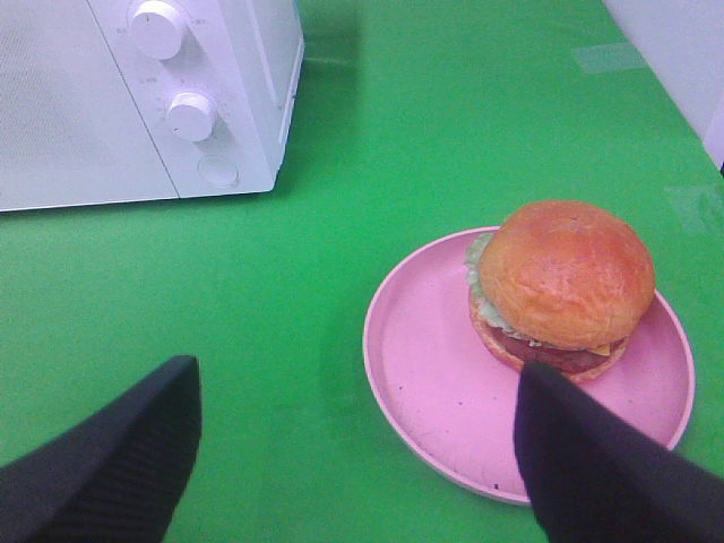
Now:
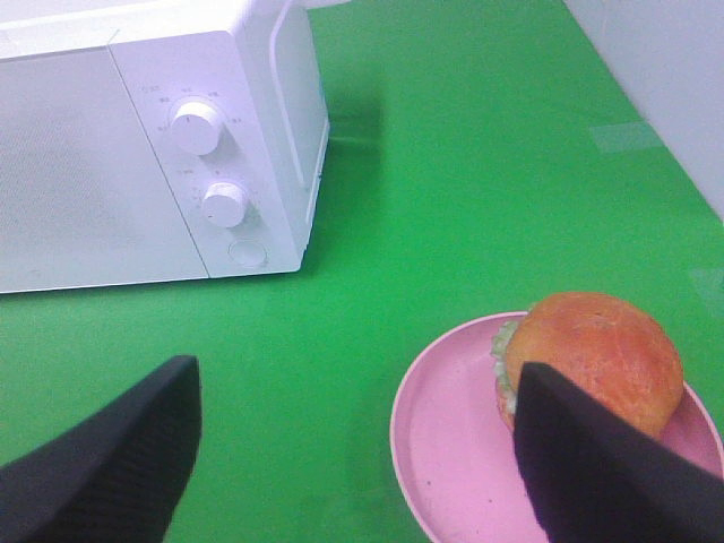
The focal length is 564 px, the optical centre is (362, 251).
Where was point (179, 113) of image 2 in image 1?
[138, 11]
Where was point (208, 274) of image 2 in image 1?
[178, 193]
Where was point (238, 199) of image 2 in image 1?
[205, 110]
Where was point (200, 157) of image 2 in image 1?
[163, 63]
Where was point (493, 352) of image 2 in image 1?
[467, 262]
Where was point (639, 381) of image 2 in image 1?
[610, 280]
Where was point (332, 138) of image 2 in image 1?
[306, 59]
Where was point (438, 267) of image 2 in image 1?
[414, 187]
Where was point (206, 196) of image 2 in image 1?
[171, 106]
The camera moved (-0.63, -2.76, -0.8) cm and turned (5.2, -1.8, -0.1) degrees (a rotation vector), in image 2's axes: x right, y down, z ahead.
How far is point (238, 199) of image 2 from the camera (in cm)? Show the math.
Same point in image 1: (205, 110)
Lens distortion: small
With the camera's turn undone = (205, 110) rotated by (-5.2, 1.8, 0.1) degrees = (227, 164)
Disparity in y = 164 − 199 = -35 px
Pixels from centre = 164 − 251 = -87 px
Depth = (focal length × move down − pixels from centre × move ahead) ÷ disparity = (564 × (-2.76) − (-87) × (-0.8)) ÷ (-35) = (-1556.64 − 69.6) ÷ (-35) = -1626.24 ÷ (-35) = 46.5 cm
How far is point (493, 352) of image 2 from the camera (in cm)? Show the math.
Same point in image 1: (467, 262)
Lens distortion: small
With the camera's turn undone = (467, 262) rotated by (-5.2, 1.8, 0.1) degrees = (486, 314)
Disparity in y = 314 − 352 = -38 px
Pixels from centre = 314 − 251 = 63 px
Depth = (focal length × move down − pixels from centre × move ahead) ÷ disparity = (564 × (-2.76) − 63 × (-0.8)) ÷ (-38) = (-1556.64 − (-50.4)) ÷ (-38) = -1506.24 ÷ (-38) = 39.6 cm
